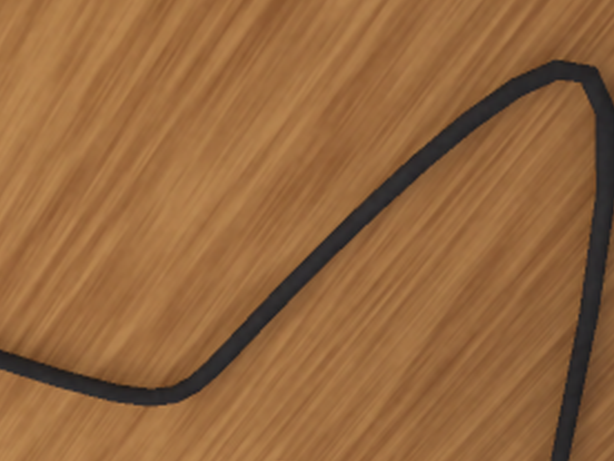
- If I'm looking through this camera, how far away is the point at (537,350)?
- 0.29 m
- I want to know how far the point at (339,157) is from the camera.
- 0.26 m
- Work out which of the point at (56,132) and the point at (292,430) is closer to the camera.
- the point at (56,132)
- Depth estimate for the point at (434,252), please.
- 0.27 m
- Could you estimate how far the point at (270,259) is from the camera?
- 0.27 m
- Estimate depth: the point at (394,61).
- 0.25 m
